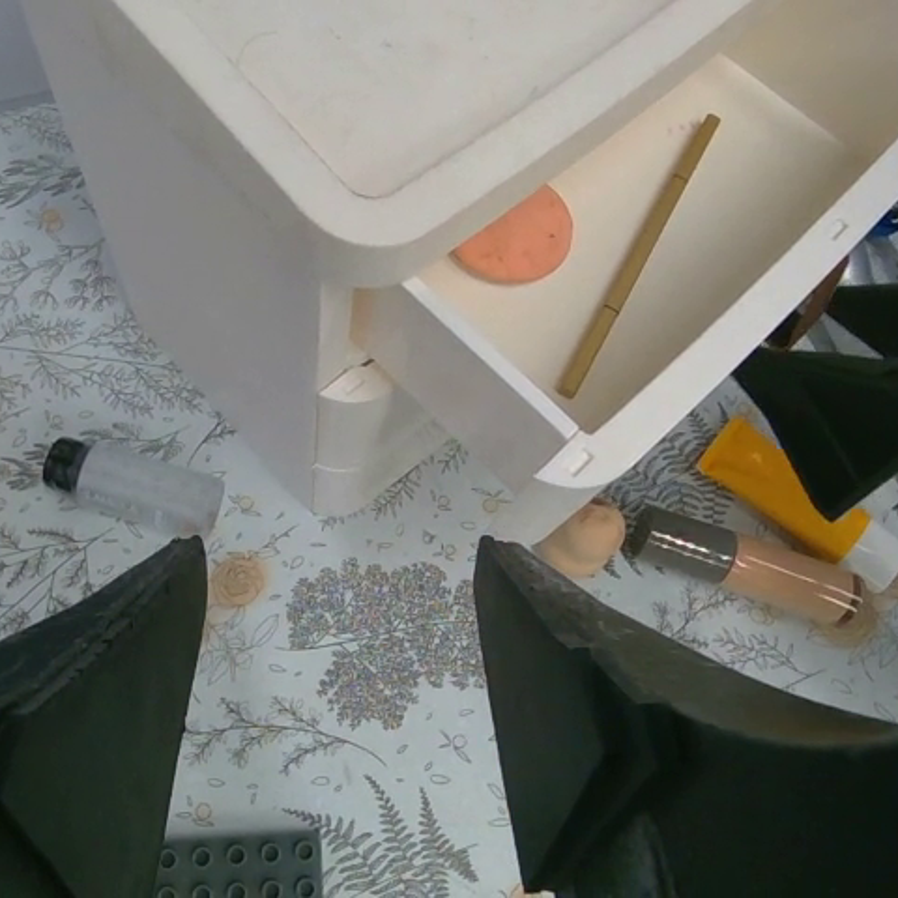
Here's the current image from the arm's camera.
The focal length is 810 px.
Question: How far is the salmon-pink disc from my fingertips (centimeters)? Leave out the unit.
Answer: 20.0

Question: What is the depth gap between the gripper fingertips and the white plastic drawer at (846, 88), along the approach direction only (centimeters)? Leave out the unit.
Answer: 25.2

Question: How far apart sideways are the gripper tips and the white plastic drawer at (846, 88), and in what direction (centimeters)? Leave out the unit. Use signs: + is right.
Answer: +21.2

